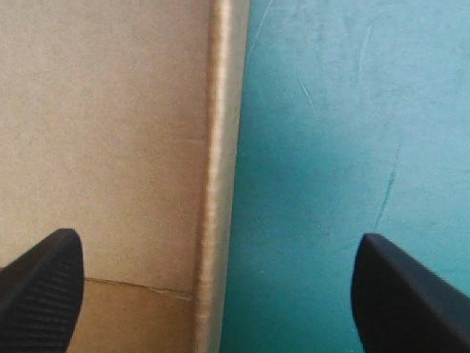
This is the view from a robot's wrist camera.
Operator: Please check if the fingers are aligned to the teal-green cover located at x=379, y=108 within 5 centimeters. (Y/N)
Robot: N
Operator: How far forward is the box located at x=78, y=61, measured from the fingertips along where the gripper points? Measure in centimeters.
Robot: Roughly 10.7 centimeters
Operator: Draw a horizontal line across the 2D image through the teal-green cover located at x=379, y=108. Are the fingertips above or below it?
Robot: Below
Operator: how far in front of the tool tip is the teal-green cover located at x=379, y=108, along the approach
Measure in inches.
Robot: Roughly 3.5 inches
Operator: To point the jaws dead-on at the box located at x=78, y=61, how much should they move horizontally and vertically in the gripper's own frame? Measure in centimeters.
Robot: Left 6.2 centimeters, then up 3.2 centimeters
